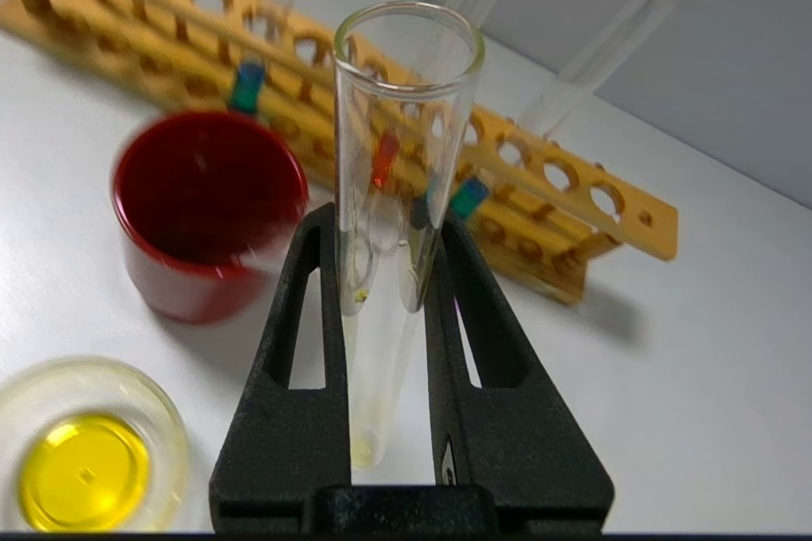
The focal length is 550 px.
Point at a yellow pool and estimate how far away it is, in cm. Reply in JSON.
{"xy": [69, 449], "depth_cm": 25.2}
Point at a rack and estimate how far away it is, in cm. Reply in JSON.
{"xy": [590, 185], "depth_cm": 30.1}
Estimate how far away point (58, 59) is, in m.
0.342
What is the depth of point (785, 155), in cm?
46.2
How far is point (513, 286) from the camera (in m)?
0.365
